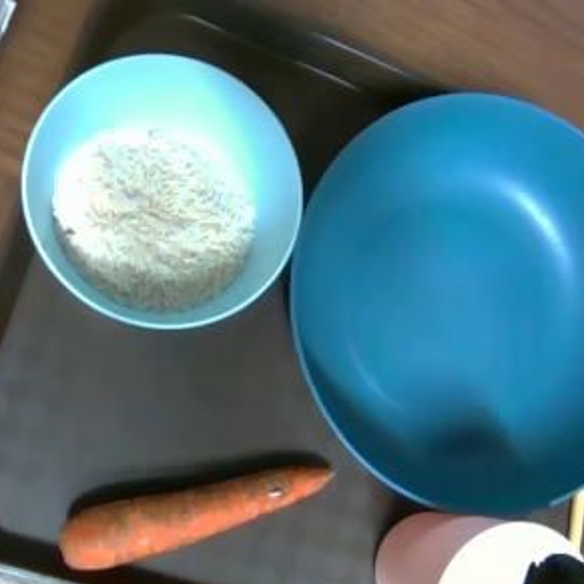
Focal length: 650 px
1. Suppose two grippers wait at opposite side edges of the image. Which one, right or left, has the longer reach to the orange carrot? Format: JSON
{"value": "right"}
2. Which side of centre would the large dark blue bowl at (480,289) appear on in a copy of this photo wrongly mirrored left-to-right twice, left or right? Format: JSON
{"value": "right"}
